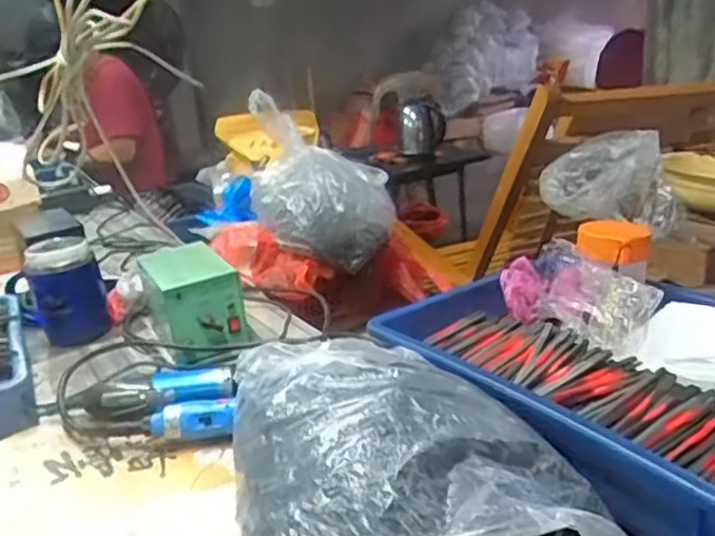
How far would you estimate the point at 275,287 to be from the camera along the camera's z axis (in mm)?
1019

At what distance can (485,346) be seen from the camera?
0.671 metres

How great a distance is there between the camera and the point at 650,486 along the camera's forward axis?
1.472 ft

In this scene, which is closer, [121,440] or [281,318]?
[121,440]

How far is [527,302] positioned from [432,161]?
184.8 cm

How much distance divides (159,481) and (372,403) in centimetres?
21.5

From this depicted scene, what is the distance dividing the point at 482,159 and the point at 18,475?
2.194 m

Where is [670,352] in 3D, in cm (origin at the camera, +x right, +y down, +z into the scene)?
(26.5, 7.2, 58.1)

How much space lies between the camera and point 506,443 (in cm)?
48.5

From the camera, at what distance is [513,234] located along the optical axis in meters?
1.350

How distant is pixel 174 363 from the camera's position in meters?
0.801

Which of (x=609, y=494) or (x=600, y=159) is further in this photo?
(x=600, y=159)

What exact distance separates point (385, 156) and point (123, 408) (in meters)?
1.932

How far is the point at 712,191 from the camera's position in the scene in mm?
886

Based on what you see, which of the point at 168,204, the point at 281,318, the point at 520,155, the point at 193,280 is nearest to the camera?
the point at 193,280

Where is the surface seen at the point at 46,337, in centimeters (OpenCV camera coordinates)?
(-40.3, 9.0, 88.9)

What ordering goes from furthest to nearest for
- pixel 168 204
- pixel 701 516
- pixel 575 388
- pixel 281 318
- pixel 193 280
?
pixel 168 204 > pixel 281 318 > pixel 193 280 > pixel 575 388 > pixel 701 516

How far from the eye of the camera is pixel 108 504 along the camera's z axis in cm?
57.8

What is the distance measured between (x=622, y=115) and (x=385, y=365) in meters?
0.771

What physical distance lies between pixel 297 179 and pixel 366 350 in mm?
503

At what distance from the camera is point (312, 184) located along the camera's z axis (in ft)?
3.414

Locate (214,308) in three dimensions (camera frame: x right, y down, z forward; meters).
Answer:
(-0.167, 0.047, 0.801)

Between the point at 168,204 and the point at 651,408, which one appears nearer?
the point at 651,408
